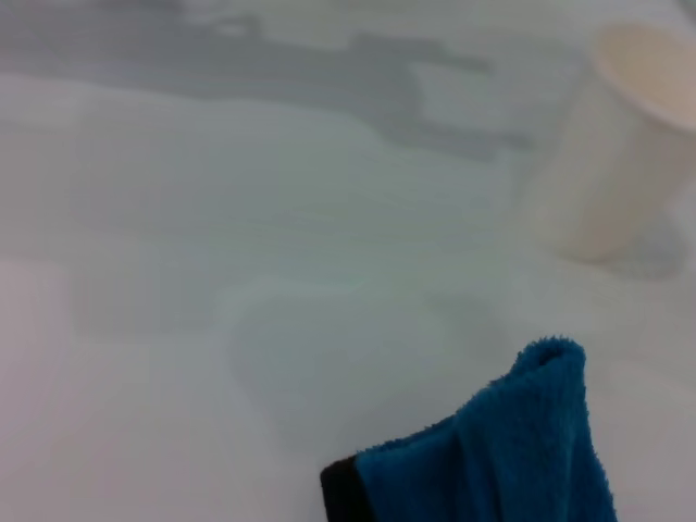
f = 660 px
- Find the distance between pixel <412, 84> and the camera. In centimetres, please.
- 40.0 cm, roughly.
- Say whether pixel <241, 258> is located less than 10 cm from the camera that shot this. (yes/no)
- No.
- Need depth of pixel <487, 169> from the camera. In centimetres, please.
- Looks like 36.6 cm.
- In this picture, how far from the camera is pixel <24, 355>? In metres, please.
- The depth is 0.241 m.
